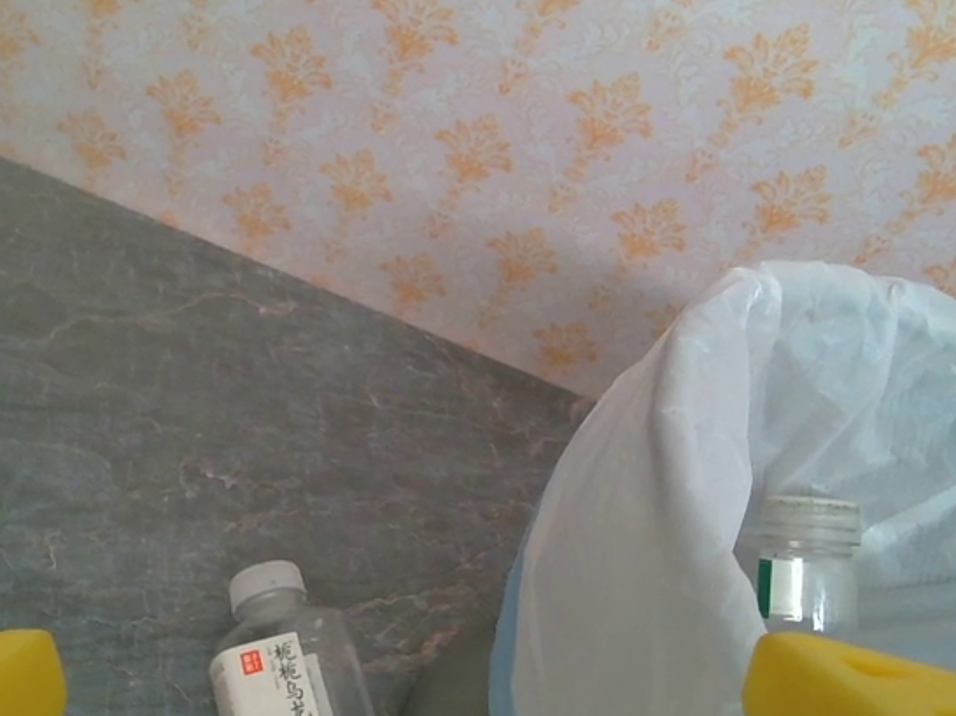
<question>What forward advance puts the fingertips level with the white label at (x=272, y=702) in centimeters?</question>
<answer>16.1</answer>
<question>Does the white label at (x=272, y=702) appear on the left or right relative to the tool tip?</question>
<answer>left</answer>
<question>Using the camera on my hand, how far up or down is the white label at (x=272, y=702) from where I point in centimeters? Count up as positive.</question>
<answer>-19.2</answer>
